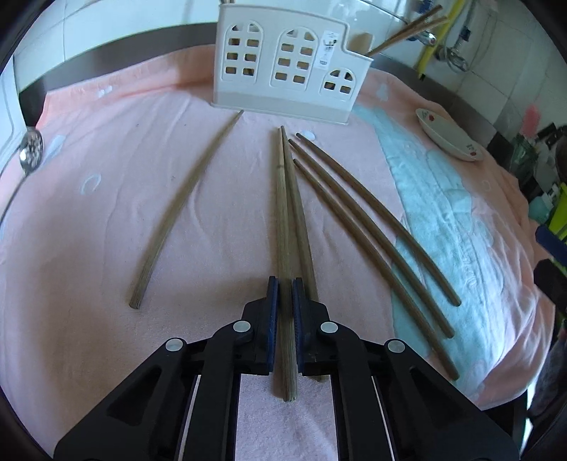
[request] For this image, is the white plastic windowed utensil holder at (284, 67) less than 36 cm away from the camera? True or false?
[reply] True
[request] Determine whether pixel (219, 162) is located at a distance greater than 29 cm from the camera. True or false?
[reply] False
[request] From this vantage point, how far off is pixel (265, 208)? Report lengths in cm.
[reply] 15.9 cm
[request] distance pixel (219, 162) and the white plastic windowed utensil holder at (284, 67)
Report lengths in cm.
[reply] 14.2 cm
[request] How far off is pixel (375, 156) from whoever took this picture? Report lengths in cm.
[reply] 23.9 cm
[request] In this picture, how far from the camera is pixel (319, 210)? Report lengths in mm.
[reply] 168 mm
